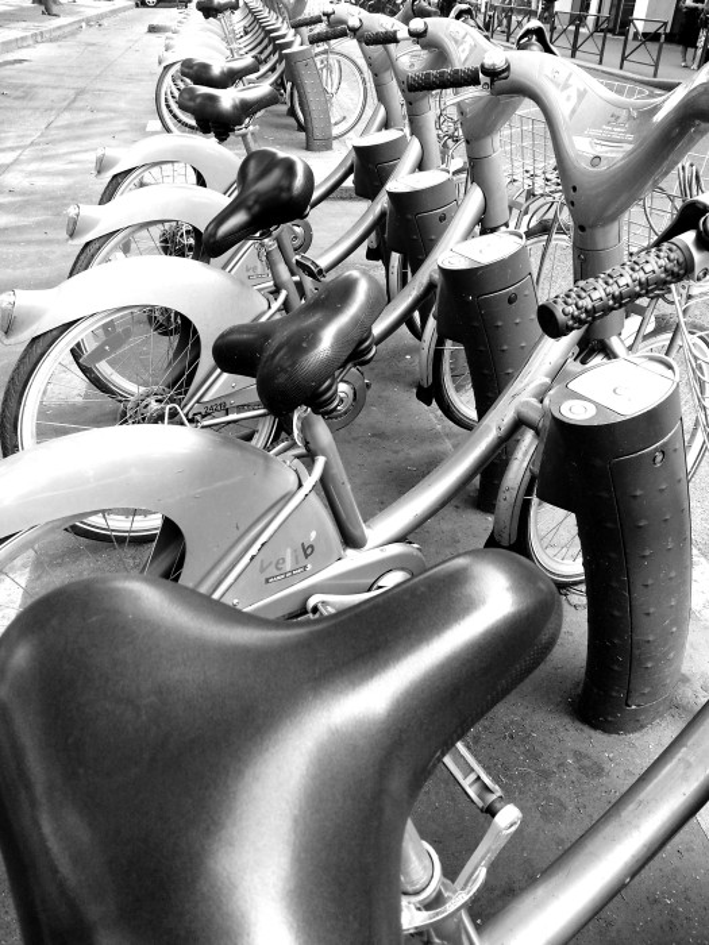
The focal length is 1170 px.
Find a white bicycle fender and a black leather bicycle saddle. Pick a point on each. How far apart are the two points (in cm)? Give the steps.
White bicycle fender: pixel (149, 209), depth ≈ 253.2 cm
Black leather bicycle saddle: pixel (305, 344), depth ≈ 162.6 cm
Difference across the image ≈ 54.2 cm
Depth difference = 253.2 - 162.6 = 90.6 cm
Total distance = sqrt(difference across the image^2 + depth difference^2) = sqrt(54.2^2 + 90.6^2) = 105.6 cm
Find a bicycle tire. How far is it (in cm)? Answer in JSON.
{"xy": [561, 525], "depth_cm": 224.1}
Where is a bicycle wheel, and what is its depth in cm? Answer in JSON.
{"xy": [454, 354], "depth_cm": 263.6}
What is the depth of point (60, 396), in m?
2.74
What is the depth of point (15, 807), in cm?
102.0
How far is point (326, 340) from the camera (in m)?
1.63
